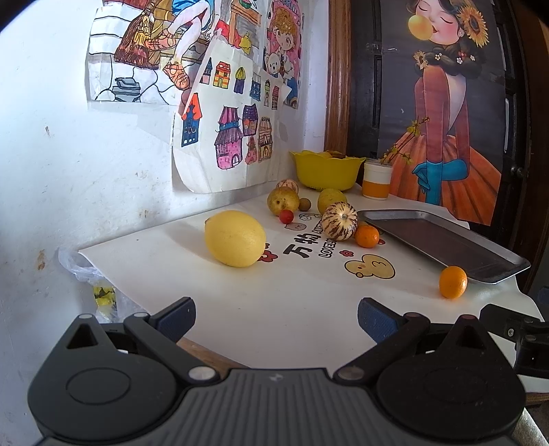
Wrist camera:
Is a left pan the correct fix for the metal tray at [446, 242] being off-centre?
no
Which half of the picture would contain the part of the metal tray at [446, 242], left or right, after a flip that keeps the left and right edges where they are?
right
